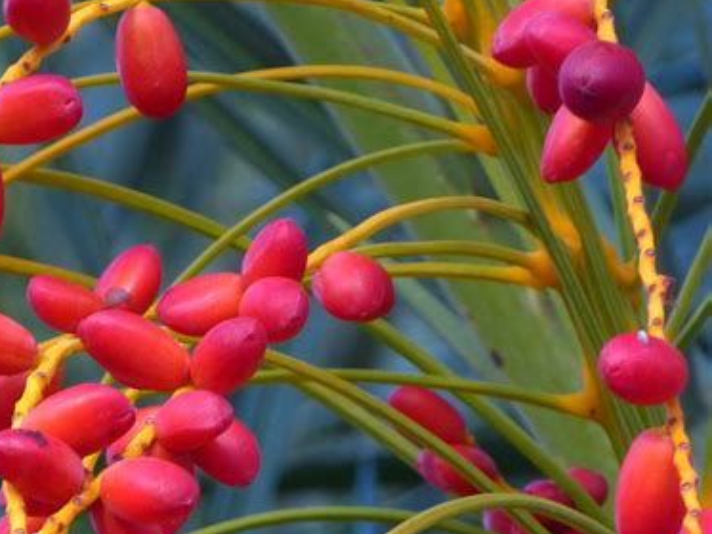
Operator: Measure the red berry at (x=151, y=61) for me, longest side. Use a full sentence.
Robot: Based on the photo, the length of the red berry at (x=151, y=61) is estimated at 2.4 cm.
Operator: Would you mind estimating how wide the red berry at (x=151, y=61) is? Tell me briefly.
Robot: In reality, the red berry at (x=151, y=61) is 1.4 cm wide.
